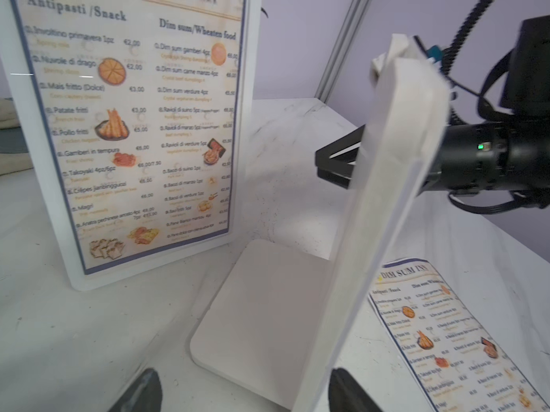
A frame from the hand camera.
The gap between the jaw tips and the white stand near (267, 301) is about 7 inches.
